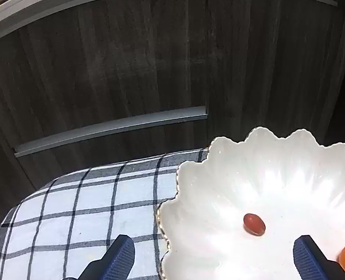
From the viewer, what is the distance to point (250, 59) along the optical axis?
52.7 cm

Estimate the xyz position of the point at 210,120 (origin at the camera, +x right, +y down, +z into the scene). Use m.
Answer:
(0.103, -0.056, 0.623)

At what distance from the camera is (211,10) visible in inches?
17.66

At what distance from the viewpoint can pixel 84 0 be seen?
0.400m

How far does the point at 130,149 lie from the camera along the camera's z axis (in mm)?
641

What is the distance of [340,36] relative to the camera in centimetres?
48.1

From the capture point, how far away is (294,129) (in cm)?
67.6

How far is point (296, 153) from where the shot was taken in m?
0.280

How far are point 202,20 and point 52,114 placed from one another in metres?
0.433

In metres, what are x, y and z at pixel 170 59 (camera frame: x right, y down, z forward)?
(-0.009, -0.190, 0.514)

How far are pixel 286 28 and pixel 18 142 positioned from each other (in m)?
0.787

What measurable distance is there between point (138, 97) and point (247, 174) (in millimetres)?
365

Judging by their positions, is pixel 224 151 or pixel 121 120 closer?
pixel 224 151

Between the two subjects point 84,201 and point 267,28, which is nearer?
point 84,201

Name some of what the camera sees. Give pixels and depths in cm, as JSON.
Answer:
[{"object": "white scalloped bowl", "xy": [202, 183], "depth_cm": 26.4}, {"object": "black-and-white checked cloth", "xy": [75, 221], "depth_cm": 28.6}, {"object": "small red oval fruit", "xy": [254, 223], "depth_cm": 23.4}]

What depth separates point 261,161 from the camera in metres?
0.290

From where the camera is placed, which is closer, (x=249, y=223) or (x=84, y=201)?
(x=249, y=223)

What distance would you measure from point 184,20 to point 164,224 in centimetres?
43.1
